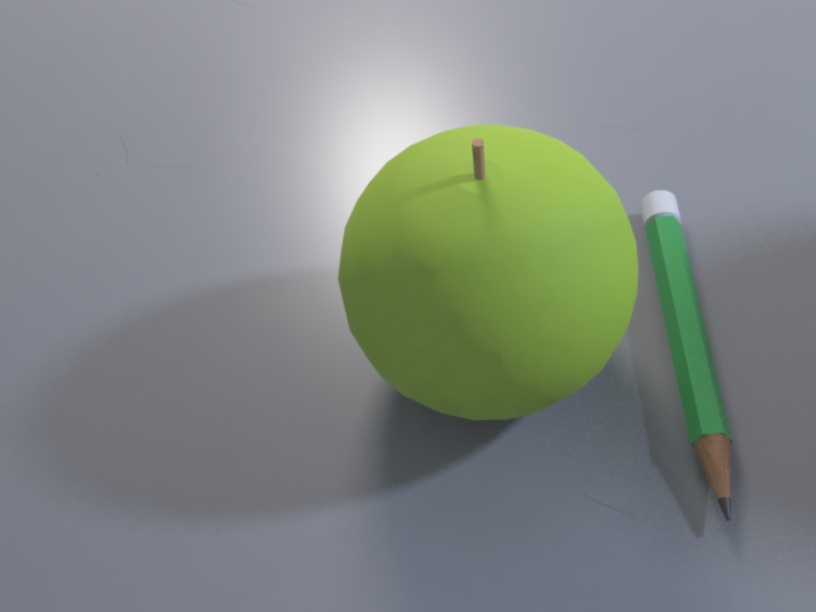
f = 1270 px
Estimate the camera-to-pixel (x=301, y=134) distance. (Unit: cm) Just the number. 38.4
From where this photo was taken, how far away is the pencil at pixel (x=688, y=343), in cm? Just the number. 31.1
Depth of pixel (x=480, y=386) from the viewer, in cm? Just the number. 27.7
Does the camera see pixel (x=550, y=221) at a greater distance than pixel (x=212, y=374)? no
